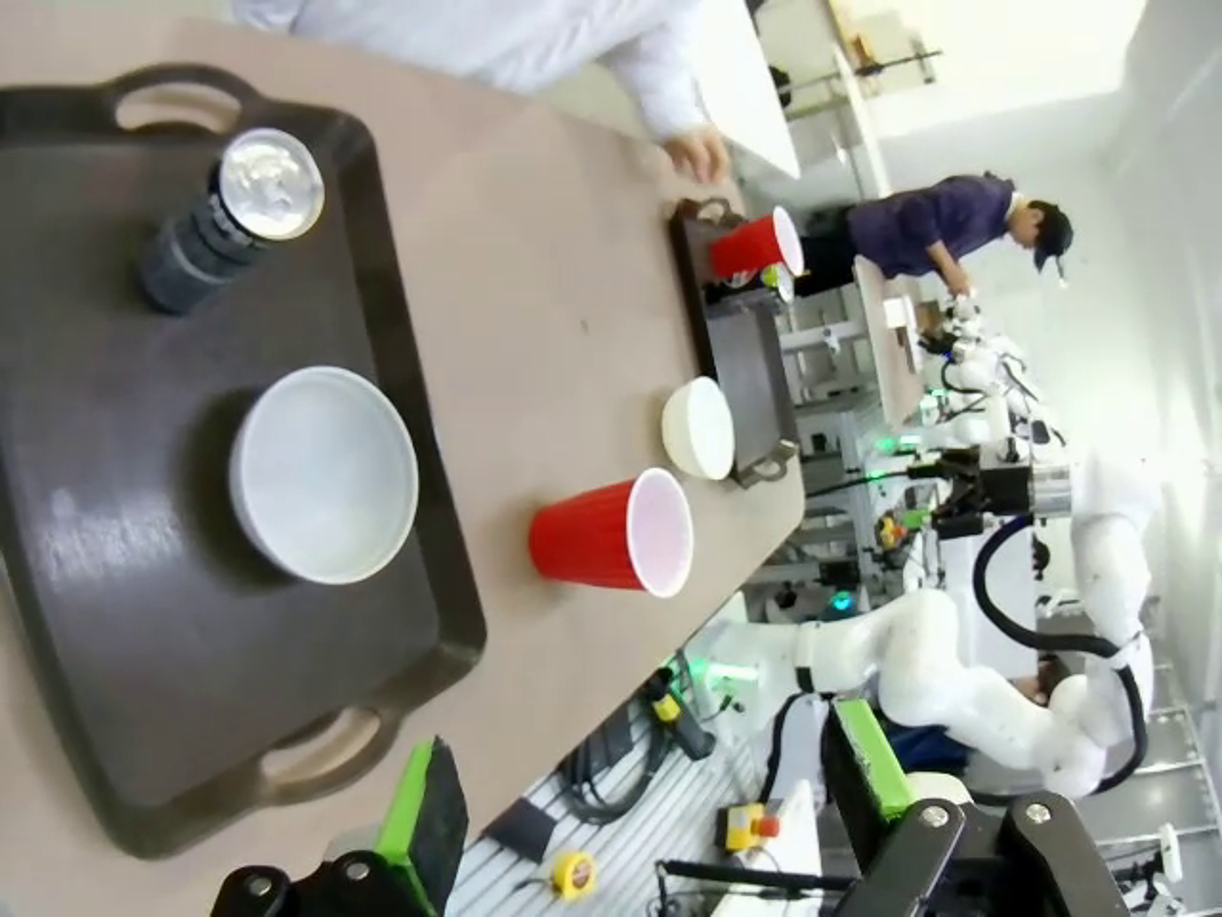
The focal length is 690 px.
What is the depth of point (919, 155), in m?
3.971
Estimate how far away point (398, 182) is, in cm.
46.7
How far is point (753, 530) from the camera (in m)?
0.971
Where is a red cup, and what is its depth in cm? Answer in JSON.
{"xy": [621, 535], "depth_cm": 48.7}
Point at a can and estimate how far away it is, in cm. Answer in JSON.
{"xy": [260, 201], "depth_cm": 24.3}
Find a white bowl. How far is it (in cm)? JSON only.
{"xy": [325, 476], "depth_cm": 36.8}
